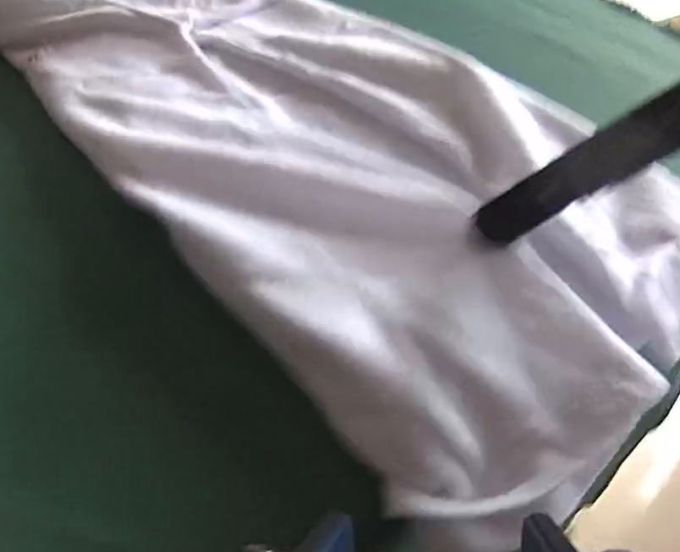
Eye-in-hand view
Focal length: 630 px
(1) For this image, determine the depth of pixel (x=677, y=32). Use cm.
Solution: 50.9 centimetres
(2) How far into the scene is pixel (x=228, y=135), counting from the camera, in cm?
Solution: 35.3 centimetres
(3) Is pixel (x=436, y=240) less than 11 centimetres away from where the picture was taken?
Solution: No
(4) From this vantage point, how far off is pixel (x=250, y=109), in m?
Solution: 0.369 metres
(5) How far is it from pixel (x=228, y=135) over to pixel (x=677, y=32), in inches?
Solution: 16.9 inches
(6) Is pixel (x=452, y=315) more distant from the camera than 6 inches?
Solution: Yes
